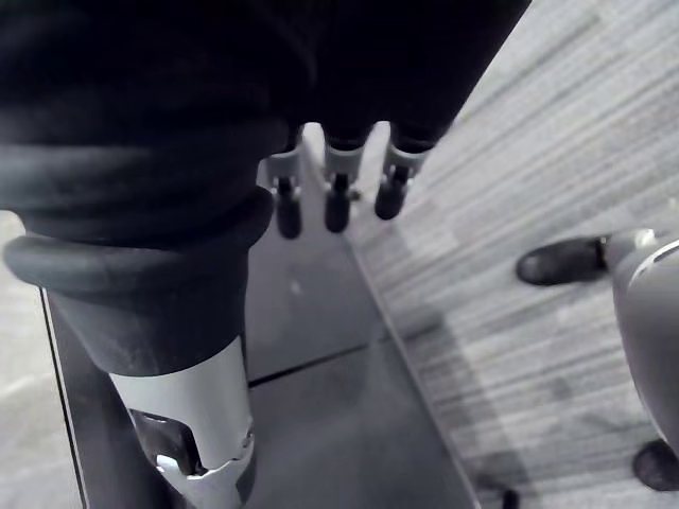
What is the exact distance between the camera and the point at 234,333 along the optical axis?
0.075m

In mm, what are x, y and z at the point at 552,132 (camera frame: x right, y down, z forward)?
(351, -213, 509)

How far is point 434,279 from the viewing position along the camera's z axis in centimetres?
61.6

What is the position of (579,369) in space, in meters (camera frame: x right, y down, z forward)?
(0.393, 0.164, 0.505)

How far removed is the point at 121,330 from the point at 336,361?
29.4 centimetres

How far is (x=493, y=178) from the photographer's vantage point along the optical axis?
0.560 m

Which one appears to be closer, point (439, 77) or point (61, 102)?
point (61, 102)

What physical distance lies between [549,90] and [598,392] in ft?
1.570

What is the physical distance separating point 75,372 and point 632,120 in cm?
68.4

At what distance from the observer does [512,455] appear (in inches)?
21.65

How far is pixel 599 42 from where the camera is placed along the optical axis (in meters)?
0.456

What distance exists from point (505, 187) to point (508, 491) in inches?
20.71

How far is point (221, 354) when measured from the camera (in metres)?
0.071

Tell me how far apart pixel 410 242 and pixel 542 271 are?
8.99 inches

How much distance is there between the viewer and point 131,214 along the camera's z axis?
1.90 inches

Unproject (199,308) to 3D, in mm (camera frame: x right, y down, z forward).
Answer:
(-25, 8, 62)

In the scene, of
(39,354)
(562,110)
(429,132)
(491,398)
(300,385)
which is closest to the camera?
(429,132)

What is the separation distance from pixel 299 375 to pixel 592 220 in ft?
1.650

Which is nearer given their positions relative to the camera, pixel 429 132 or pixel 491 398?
pixel 429 132

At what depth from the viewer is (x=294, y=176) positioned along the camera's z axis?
14.2 centimetres

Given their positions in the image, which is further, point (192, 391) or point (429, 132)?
point (429, 132)

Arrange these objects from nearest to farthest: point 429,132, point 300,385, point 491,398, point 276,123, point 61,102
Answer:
point 61,102 < point 276,123 < point 429,132 < point 300,385 < point 491,398

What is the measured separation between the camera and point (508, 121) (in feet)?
1.779
